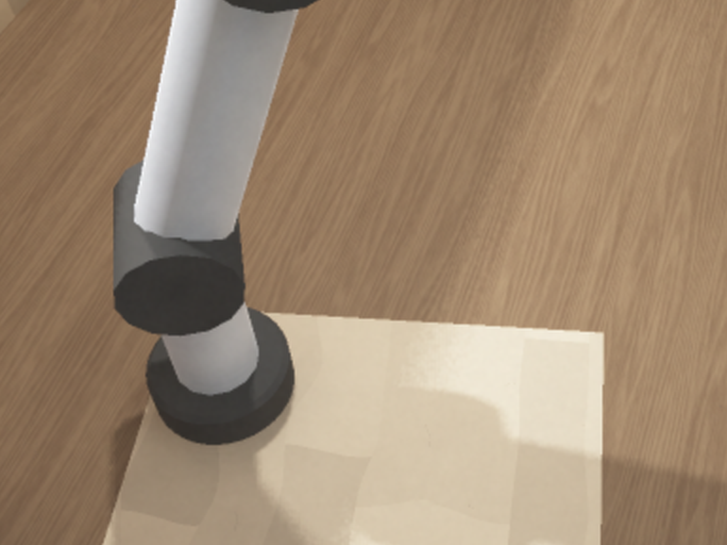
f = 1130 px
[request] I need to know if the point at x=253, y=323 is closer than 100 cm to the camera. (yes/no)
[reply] Yes
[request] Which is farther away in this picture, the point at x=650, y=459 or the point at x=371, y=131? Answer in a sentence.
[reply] Looking at the point at x=650, y=459 and the point at x=371, y=131, the one further back is the point at x=371, y=131.
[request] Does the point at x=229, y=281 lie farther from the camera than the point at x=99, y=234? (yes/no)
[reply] No
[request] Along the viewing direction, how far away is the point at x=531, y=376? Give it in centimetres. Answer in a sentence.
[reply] From the viewpoint of this photo, the point at x=531, y=376 is 79.9 cm away.
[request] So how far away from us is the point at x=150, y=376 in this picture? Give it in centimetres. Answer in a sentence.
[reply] The depth of the point at x=150, y=376 is 79.0 cm.
